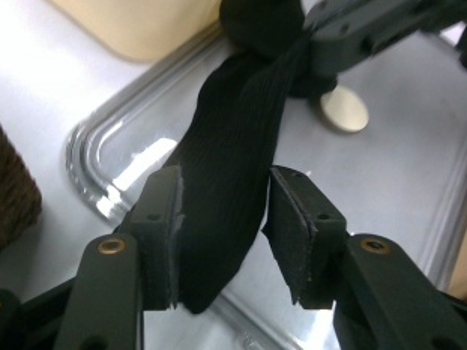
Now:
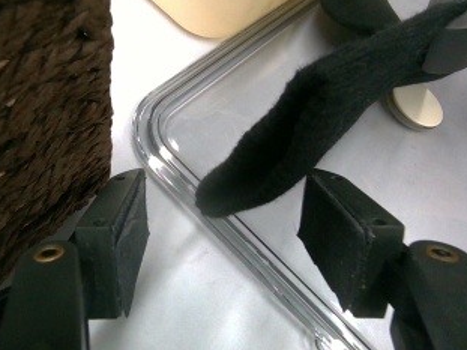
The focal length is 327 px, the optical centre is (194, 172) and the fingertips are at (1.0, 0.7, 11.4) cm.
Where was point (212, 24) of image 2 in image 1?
[142, 48]
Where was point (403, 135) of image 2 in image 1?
[333, 141]
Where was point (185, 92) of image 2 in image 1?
[117, 117]
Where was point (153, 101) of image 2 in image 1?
[86, 128]
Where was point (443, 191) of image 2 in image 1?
[371, 190]
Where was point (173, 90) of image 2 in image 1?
[105, 117]
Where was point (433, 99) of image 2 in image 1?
[357, 104]
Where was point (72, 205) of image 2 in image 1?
[4, 239]
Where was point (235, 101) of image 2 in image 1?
[167, 125]
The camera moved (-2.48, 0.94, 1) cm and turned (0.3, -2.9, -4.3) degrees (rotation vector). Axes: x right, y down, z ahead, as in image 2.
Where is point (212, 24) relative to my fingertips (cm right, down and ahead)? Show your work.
Match in image 1: (142, 48)
Lens distortion: small
Corrected for the turn = (142, 48) rotated by (-0.3, 2.9, 4.3) degrees = (168, 48)
Parallax in x = 168 − 212 = -44 px
Pixels from centre = 168 − 194 = -26 px
Depth = (focal length × move right − pixels from centre × move ahead) / parallax = (327 × (-2.48) − (-26) × 1) / (-44) = (-810.96 − (-26)) / (-44) = -784.96 / (-44) = 17.8 cm
Right of the camera = (x − centre x) × depth / focal length = (212 − 194) × 17.8 / 327 = 1.0 cm
Down from the camera = (y − centre y) × depth / focal length = (24 − 172) × 17.8 / 327 = -8.1 cm
From the fingertips = (right, down, depth) − fingertips = (1.0, -8.1, 17.8) − (1.0, 0.7, 11.4) = (0.0, -8.8, 6.4) cm
Between the fingers? no
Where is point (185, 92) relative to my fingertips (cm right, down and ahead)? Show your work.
Match in image 1: (117, 117)
Lens distortion: small
Corrected for the turn = (117, 117) rotated by (-0.3, 2.9, 4.3) degrees = (139, 114)
Parallax in x = 139 − 185 = -46 px
Pixels from centre = 139 − 194 = -55 px
Depth = (focal length × move right − pixels from centre × move ahead) / parallax = (327 × (-2.48) − (-55) × 1) / (-46) = (-810.96 − (-55)) / (-46) = -755.96 / (-46) = 16.4 cm
Right of the camera = (x − centre x) × depth / focal length = (185 − 194) × 16.4 / 327 = -0.5 cm
Down from the camera = (y − centre y) × depth / focal length = (92 − 172) × 16.4 / 327 = -4.0 cm
From the fingertips = (right, down, depth) − fingertips = (-0.5, -4.0, 16.4) − (1.0, 0.7, 11.4) = (-1.5, -4.7, 5.0) cm
Between the fingers? no
